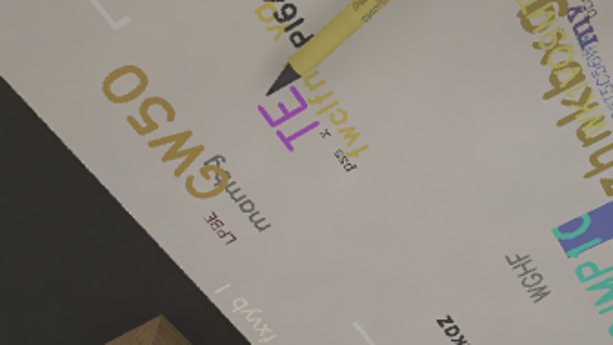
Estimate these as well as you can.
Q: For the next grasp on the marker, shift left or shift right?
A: Right.
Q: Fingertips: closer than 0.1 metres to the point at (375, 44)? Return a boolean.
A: False
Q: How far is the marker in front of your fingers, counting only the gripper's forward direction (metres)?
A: 0.216 metres.
